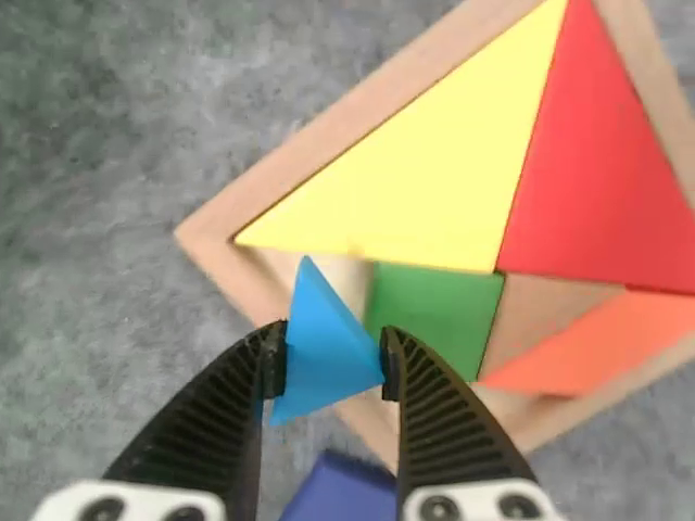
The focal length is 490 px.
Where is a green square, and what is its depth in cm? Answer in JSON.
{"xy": [437, 315], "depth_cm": 13.6}
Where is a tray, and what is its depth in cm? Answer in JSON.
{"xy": [216, 246], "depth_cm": 12.8}
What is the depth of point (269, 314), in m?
0.14
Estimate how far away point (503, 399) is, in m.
0.16
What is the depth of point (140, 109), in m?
0.12
